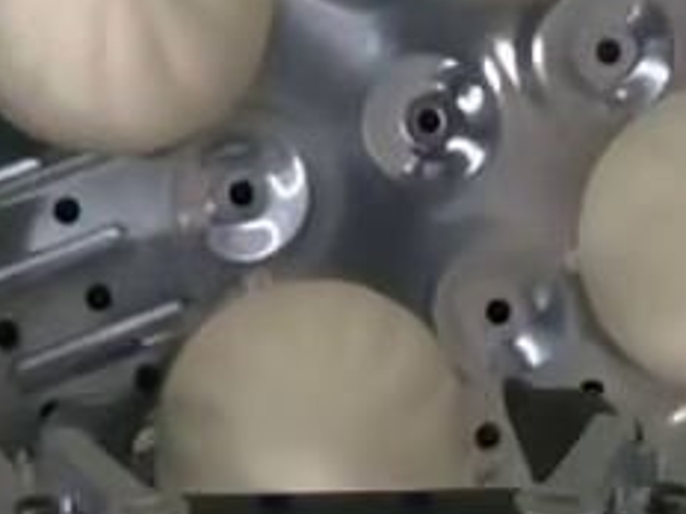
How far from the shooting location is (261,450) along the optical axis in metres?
0.23

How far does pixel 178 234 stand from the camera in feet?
0.79

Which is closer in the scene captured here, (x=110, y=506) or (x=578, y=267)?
(x=110, y=506)

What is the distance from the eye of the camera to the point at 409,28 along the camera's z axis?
246 millimetres

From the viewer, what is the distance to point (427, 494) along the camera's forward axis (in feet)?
0.54

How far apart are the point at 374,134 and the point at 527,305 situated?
5.9 cm

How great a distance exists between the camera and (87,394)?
0.790 ft

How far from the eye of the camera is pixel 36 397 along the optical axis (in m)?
0.24

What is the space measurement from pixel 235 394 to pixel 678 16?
0.15 meters

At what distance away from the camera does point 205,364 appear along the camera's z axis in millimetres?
237

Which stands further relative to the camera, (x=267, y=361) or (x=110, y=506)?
(x=267, y=361)

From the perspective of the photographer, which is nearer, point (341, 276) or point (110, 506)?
point (110, 506)

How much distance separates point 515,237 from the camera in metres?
0.25

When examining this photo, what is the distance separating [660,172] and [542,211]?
32mm

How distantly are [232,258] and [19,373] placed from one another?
60mm

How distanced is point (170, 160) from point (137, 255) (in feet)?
0.08

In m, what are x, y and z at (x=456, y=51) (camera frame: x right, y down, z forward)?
(0.029, -0.052, 0.247)

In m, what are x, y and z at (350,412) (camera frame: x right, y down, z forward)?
(0.001, 0.036, 0.233)

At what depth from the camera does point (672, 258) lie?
22.8 cm

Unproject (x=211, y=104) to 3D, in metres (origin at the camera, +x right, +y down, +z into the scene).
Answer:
(-0.030, -0.035, 0.221)

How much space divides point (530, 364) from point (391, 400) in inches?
1.60
